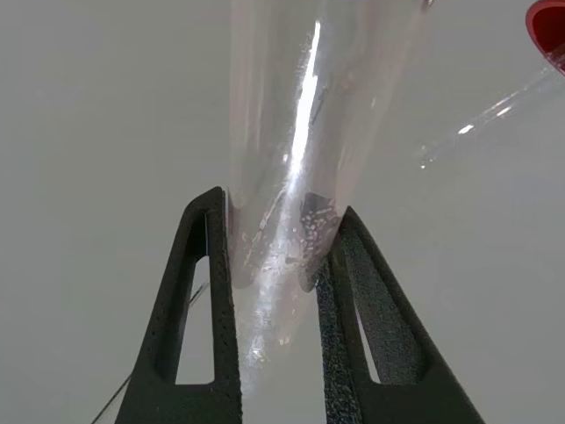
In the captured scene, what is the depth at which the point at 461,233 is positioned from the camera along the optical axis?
45.5 centimetres

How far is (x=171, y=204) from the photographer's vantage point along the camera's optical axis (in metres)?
0.44

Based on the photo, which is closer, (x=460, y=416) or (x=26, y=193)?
(x=460, y=416)

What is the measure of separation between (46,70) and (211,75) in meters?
0.13

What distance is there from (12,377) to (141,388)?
461 millimetres

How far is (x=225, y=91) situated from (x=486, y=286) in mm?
255

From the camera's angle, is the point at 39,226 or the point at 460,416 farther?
the point at 39,226

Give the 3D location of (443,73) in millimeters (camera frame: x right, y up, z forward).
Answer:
(116, 101, 432)

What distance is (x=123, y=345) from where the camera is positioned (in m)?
0.47

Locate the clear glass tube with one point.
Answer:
(307, 120)

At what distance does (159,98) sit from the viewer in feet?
1.40

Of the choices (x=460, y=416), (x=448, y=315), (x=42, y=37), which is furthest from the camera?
(x=448, y=315)

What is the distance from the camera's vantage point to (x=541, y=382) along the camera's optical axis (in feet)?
1.58

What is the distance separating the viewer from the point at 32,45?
41.5cm

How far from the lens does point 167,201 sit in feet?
1.45

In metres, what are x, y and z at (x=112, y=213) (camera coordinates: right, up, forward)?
(-0.137, -0.001, 0.444)

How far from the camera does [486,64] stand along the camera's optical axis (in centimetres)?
43.2

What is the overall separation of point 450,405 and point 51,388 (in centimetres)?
47.0
